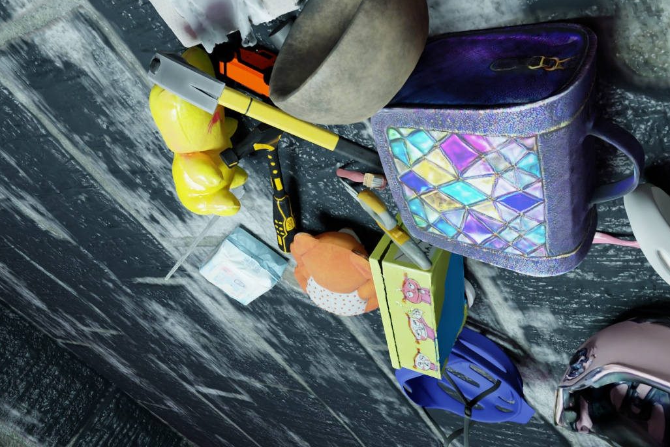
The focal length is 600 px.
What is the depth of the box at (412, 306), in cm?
78.4
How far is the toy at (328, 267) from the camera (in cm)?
88.6
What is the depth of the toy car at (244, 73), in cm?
67.2
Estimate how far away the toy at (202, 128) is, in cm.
73.1
